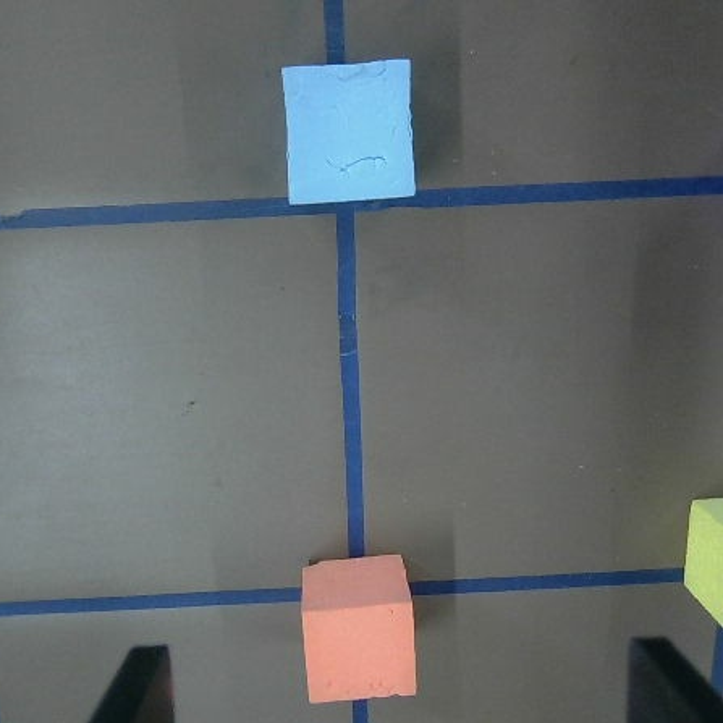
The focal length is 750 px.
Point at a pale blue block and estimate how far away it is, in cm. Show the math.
Pixel: (348, 117)
Edges: (345, 66), (353, 200)
Apparent size = sqrt((353 - 345)**2 + (200 - 66)**2) = 134 px
Real size ~ 5.9 cm
Distance from the camera = focal length * real size / apparent size = 750 * 5.9 / 134 = 33.0 cm
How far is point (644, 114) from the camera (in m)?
0.401
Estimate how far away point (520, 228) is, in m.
0.416
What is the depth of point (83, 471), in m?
0.449
